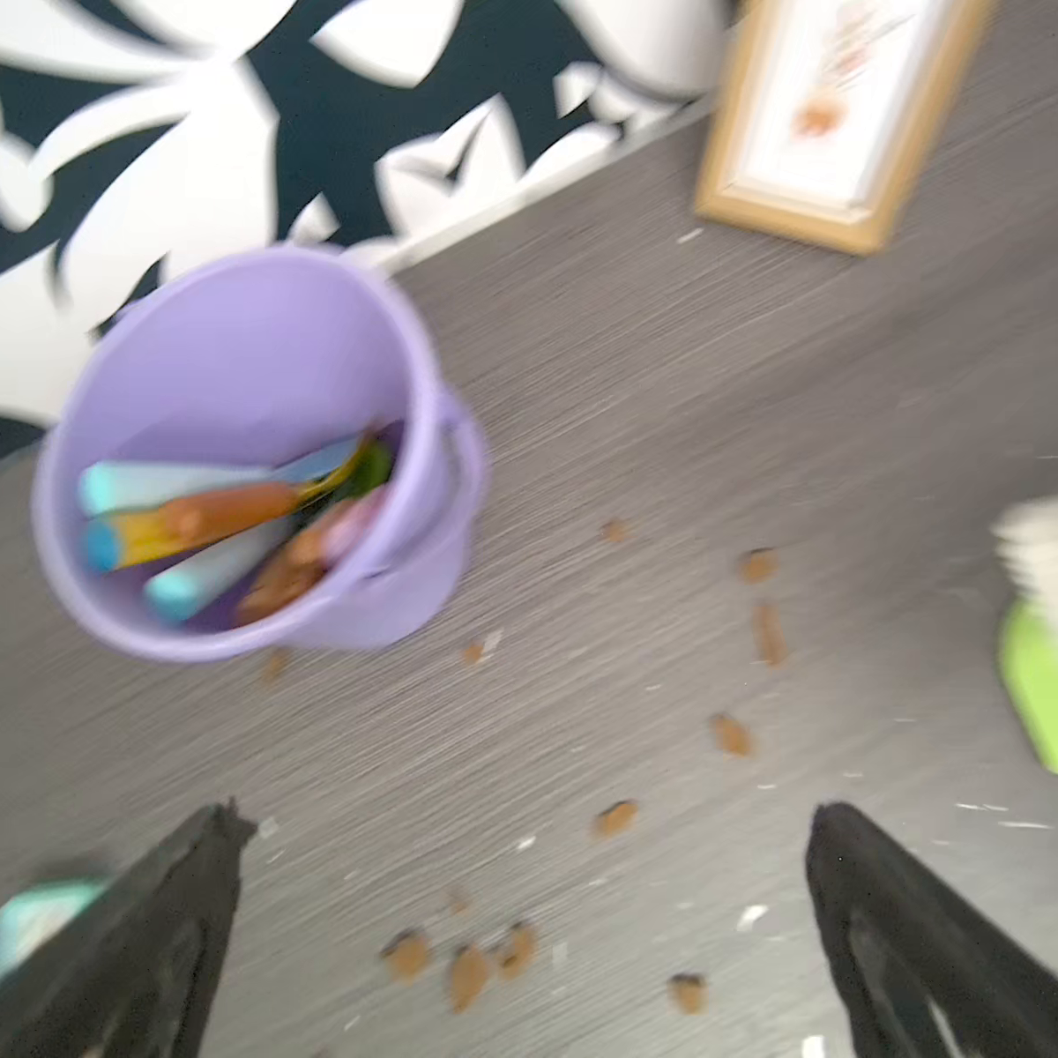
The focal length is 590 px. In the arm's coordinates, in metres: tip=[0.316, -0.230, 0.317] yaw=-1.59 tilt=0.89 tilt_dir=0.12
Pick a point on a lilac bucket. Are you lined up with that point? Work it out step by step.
Lilac bucket: pixel (237, 367)
Where the gripper would land if it went straight down: (595, 797)
Offset right in the picture ≈ -0.203 m
Offset up in the picture ≈ 0.232 m
Picture right, in the arm's axes = (cos(yaw), sin(yaw)) = (cos(-1.59), sin(-1.59)) = (-0.019, -1.000)
Picture up, in the arm's axes = (-sin(yaw), cos(yaw)) = (1.000, -0.019)
Move = offset right * picture right + offset up * picture up = -0.203 * (-0.019, -1.000) + 0.232 * (1.000, -0.019) = (0.236, 0.199) m
Target = tip + move = (0.316, -0.230) + (0.236, 0.199) = (0.552, -0.031) m
Length of the move = sqrt(0.236^2 + 0.199^2) = 0.309 m
Lined up (within 0.02 m)? 0.309 >= 0.02, so no
